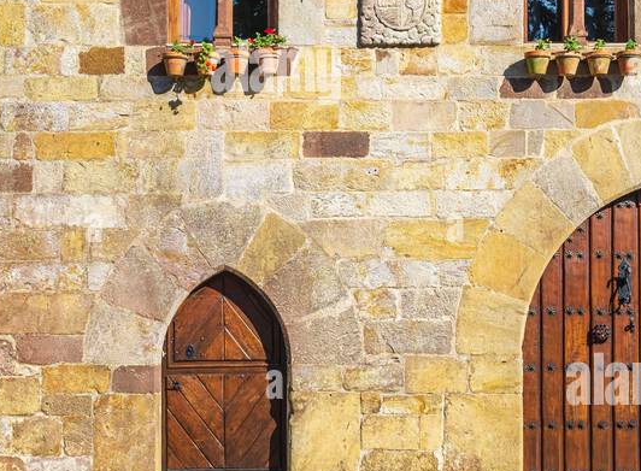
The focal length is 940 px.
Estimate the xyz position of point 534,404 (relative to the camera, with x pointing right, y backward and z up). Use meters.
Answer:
(1.77, -8.11, -1.38)

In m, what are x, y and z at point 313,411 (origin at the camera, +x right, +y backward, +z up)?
(-0.06, -7.78, -1.40)

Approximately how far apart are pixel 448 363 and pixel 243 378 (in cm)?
168

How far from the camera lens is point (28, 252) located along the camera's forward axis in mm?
7631

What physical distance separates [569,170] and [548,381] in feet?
5.81

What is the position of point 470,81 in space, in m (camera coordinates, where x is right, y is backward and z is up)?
(1.24, -7.76, 1.29)

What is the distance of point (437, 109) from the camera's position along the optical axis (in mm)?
7744

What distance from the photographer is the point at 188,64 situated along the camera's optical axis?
752 cm

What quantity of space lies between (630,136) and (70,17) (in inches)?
187

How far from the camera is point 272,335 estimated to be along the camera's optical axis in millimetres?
7869

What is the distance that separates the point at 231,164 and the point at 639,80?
3.46m

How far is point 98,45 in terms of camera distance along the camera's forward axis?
7563 mm

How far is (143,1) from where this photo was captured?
24.9 ft

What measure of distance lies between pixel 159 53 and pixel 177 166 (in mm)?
952

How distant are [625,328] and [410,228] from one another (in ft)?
6.63

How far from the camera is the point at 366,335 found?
7.80m

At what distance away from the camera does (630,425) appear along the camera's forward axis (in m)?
8.19

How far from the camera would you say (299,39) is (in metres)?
7.66
